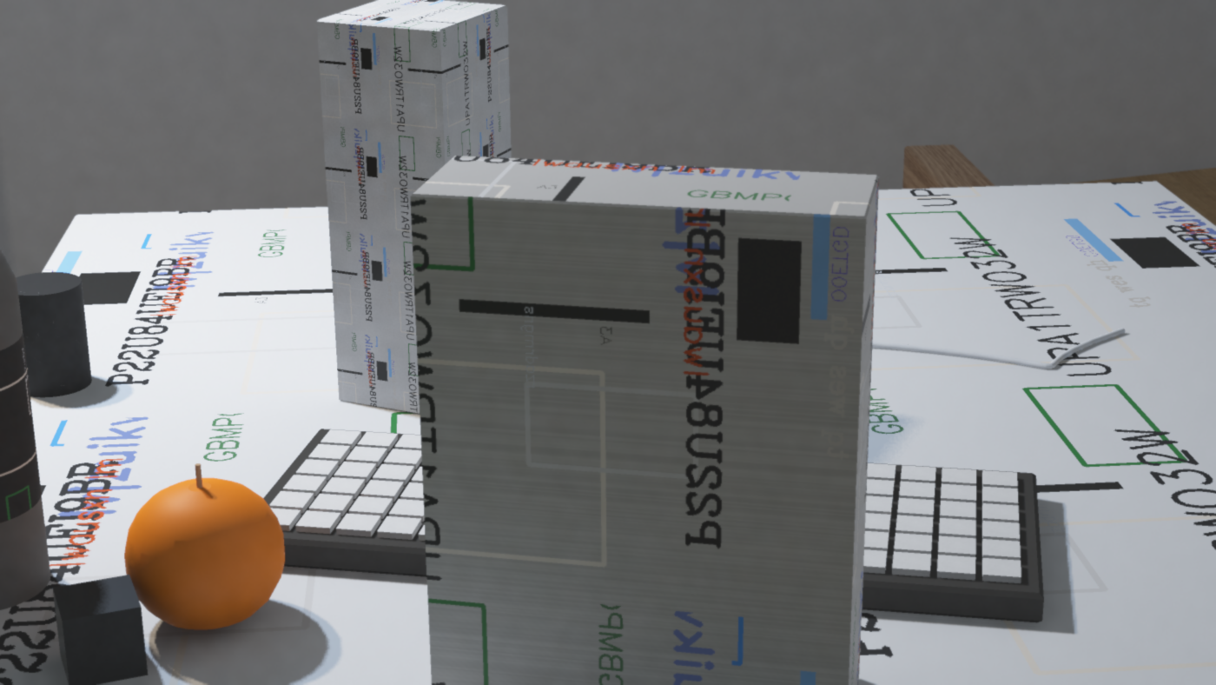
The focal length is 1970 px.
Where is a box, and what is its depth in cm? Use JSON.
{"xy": [383, 149], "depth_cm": 101.3}
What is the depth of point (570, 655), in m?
0.75
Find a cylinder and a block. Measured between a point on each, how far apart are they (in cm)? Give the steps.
Cylinder: at (54, 333), depth ≈ 107.4 cm
Block: at (100, 631), depth ≈ 78.2 cm
Gap in the image plane ≈ 15.6 cm
Depth gap = 107.4 - 78.2 = 29.2 cm
Total distance = √(gap in the image plane² + depth gap²) = √(15.6² + 29.2²) = 33.1 cm
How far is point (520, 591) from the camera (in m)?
0.74
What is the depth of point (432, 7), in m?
1.03
